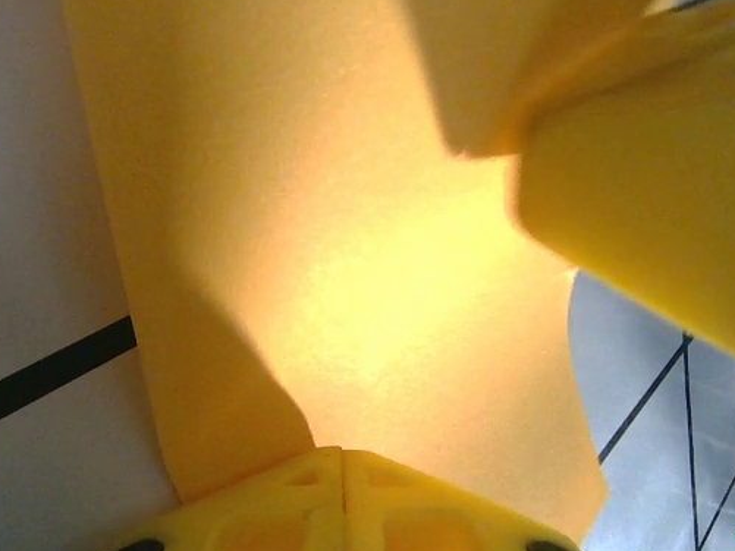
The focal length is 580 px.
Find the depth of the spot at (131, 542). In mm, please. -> 68
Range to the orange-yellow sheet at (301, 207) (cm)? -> 8.5
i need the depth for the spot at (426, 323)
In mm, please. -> 107
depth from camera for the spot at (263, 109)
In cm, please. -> 7.8
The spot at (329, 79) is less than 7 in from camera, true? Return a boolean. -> True
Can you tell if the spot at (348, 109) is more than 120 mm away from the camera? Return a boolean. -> False
